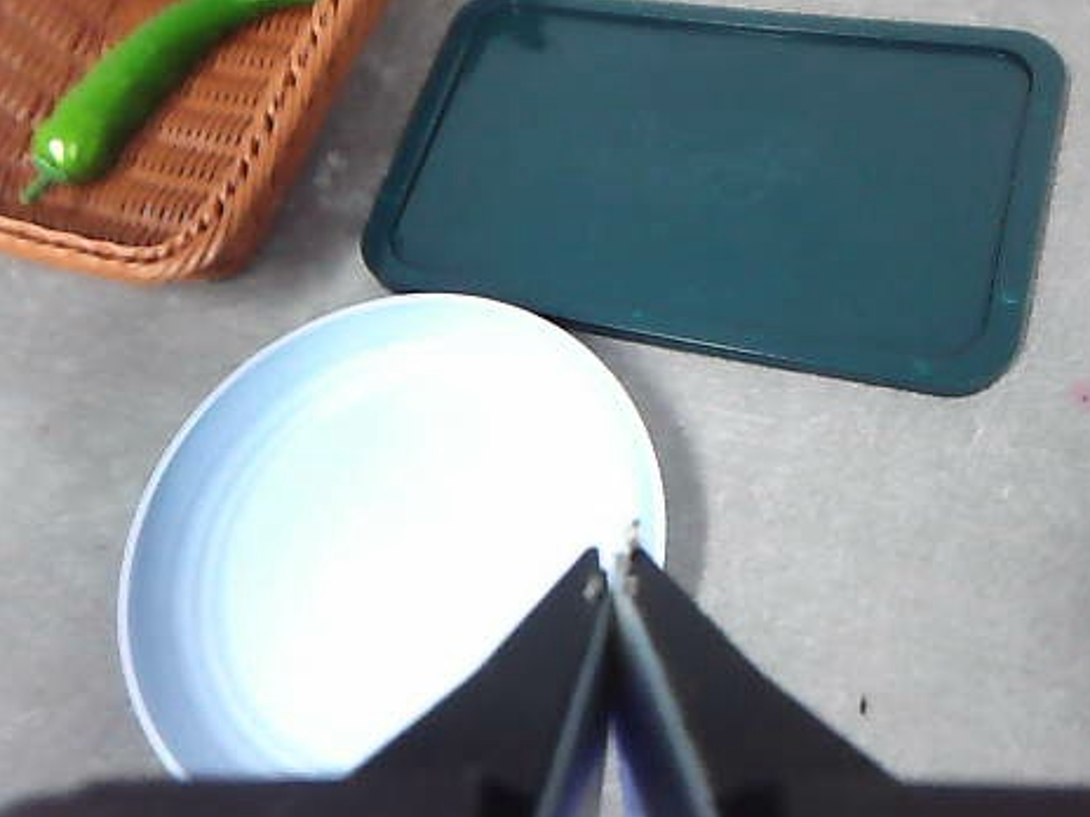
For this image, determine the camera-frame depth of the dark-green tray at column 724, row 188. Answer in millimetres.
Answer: 430 millimetres
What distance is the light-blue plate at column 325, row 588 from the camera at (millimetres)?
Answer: 394 millimetres
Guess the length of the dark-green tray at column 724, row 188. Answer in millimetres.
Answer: 270 millimetres
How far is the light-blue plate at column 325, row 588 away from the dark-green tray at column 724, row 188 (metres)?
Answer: 0.220 metres
